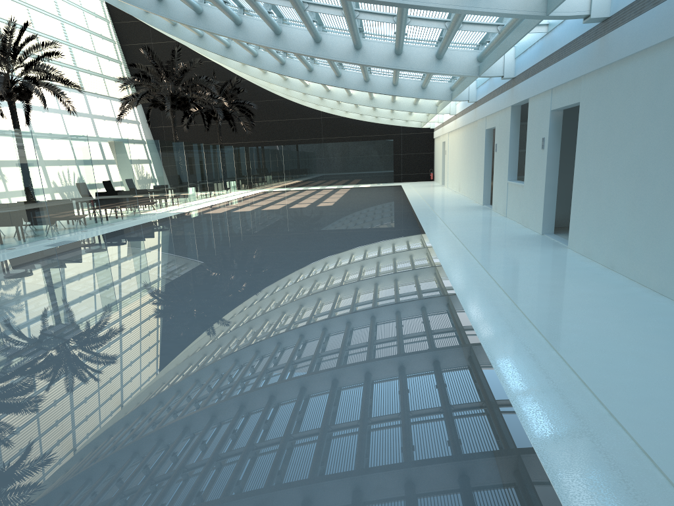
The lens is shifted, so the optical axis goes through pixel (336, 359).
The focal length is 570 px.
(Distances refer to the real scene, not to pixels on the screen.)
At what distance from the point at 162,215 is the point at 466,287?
16583mm

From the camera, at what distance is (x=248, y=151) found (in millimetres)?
36697

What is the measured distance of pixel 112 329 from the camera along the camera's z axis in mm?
6248

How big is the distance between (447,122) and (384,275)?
77.0ft

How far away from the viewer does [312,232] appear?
1383 cm

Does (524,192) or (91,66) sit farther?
(91,66)

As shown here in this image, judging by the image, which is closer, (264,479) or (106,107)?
(264,479)

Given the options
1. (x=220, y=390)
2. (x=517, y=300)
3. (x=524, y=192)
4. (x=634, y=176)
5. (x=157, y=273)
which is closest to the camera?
(x=220, y=390)

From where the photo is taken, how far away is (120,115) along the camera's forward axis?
26465mm

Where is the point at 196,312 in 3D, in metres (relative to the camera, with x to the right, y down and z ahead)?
(-1.66, -0.56, 6.78)

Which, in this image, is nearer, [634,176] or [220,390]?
[220,390]

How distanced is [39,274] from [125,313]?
161 inches

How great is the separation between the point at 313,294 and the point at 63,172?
11.8 m

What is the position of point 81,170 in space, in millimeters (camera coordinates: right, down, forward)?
(-7419, -5476, 16648)

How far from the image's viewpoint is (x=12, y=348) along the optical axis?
5.73 meters

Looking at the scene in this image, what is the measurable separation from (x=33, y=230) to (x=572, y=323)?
13.6 metres

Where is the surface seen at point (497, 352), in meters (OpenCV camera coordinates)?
(1.37, -0.07, 4.91)

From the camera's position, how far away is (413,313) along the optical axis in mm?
6257

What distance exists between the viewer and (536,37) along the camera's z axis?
11324 millimetres

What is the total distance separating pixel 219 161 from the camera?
1195 inches

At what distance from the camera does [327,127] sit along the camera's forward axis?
3728 cm

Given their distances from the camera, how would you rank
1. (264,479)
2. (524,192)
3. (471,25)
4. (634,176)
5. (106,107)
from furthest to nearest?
(106,107)
(524,192)
(471,25)
(634,176)
(264,479)

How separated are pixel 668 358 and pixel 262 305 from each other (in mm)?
4340
